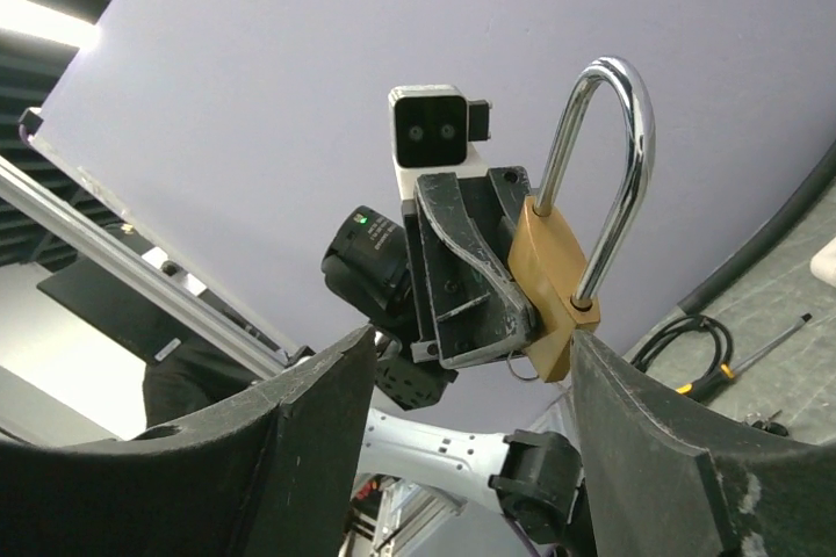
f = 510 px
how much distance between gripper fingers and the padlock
My estimate: 5.5 centimeters.

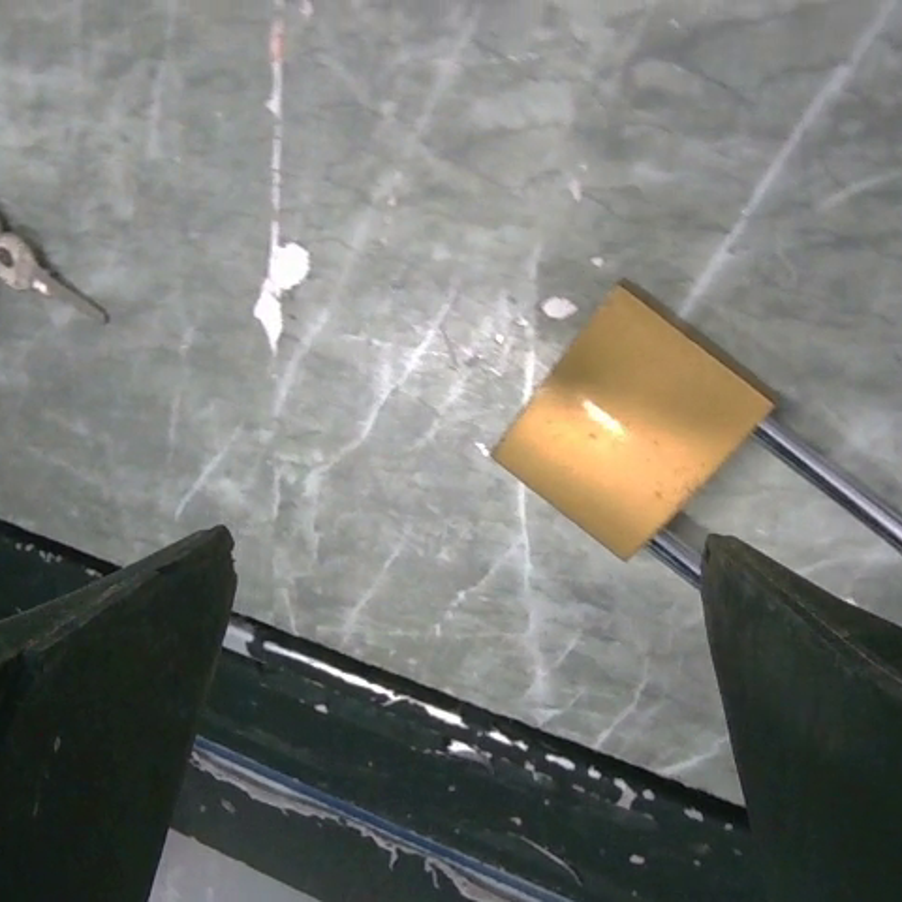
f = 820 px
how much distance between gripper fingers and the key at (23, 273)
My estimate: 20.2 centimeters.

